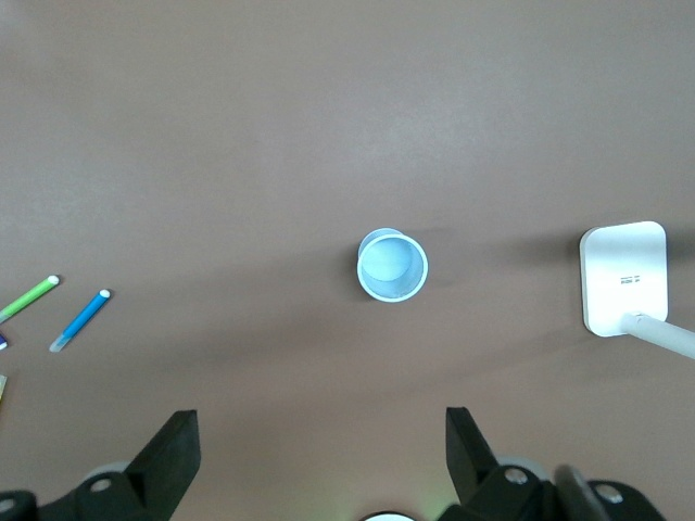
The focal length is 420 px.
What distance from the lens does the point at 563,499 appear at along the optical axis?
0.101 metres

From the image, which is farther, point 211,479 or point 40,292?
point 211,479

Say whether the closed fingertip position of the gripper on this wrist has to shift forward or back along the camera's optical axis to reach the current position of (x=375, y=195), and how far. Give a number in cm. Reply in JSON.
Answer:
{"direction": "forward", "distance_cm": 45.5}

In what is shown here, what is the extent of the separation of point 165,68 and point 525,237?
57.6cm

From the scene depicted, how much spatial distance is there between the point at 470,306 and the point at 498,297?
0.045 meters

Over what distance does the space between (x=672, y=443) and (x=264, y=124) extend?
32.32 inches

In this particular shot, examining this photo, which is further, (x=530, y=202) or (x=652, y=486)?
(x=652, y=486)

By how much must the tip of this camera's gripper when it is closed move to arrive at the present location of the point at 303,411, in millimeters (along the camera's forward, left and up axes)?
(513, 64, -182)

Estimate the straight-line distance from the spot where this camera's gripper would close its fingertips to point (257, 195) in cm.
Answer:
49.9

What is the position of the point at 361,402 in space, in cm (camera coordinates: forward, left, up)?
(67.3, -1.8, -22.5)

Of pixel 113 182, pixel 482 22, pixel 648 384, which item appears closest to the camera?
pixel 482 22

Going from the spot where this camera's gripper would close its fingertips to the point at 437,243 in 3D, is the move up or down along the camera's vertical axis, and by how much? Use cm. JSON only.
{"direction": "up", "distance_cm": 8.8}

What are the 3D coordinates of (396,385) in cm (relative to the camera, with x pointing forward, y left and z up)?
(66.8, -7.5, -19.7)

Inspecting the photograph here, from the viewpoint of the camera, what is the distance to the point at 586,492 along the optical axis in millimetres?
96

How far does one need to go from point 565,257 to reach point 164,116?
0.627 meters

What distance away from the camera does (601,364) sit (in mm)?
659

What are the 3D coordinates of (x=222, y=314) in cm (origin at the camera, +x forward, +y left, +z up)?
(65.1, 19.8, -8.1)

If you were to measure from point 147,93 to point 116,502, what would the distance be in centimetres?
62.9

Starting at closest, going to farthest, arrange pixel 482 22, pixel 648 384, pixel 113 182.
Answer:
1. pixel 482 22
2. pixel 113 182
3. pixel 648 384

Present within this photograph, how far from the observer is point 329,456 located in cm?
69.0

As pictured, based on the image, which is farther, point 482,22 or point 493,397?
point 493,397

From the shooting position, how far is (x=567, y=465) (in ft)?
2.260

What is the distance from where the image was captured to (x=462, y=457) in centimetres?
12.6

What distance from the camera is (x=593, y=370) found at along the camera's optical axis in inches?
26.02

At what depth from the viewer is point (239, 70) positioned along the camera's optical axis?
59.2 centimetres

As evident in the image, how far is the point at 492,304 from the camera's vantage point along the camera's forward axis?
644 mm

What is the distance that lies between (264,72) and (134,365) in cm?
49.3
